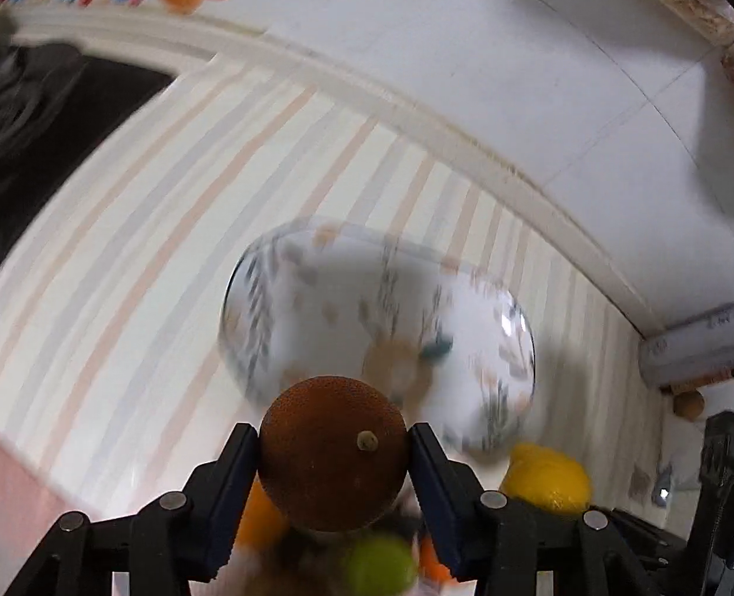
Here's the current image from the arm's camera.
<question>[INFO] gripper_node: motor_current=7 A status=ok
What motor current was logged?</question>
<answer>7 A</answer>
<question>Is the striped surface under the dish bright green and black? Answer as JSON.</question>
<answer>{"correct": false, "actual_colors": "cream with pale orange and grey stripes"}</answer>
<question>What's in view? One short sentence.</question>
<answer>A black gripper holding an orange-brown fruit, a patterned white dish, a lemon, other blurry fruit and a striped cloth.</answer>
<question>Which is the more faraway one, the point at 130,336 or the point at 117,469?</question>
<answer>The point at 130,336.</answer>
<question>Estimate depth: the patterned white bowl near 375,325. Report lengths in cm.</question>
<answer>29.3 centimetres.</answer>
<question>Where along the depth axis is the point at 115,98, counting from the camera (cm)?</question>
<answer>28.9 centimetres.</answer>
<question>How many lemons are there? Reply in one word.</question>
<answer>One</answer>
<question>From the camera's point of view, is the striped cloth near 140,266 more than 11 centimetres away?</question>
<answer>Yep.</answer>
